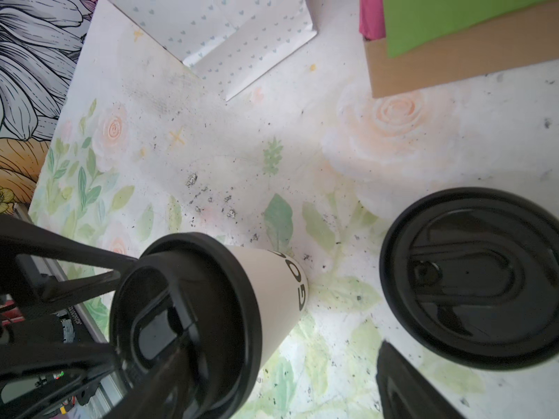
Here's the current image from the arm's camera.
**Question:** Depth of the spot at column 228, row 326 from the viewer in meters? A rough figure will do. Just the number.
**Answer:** 0.10

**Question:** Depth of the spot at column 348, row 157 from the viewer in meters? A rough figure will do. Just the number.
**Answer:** 0.20

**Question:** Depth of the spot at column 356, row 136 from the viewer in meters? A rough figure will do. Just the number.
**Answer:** 0.20

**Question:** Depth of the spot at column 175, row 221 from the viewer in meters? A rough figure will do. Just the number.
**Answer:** 0.28

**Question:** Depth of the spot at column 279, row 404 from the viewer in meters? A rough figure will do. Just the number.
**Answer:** 0.20

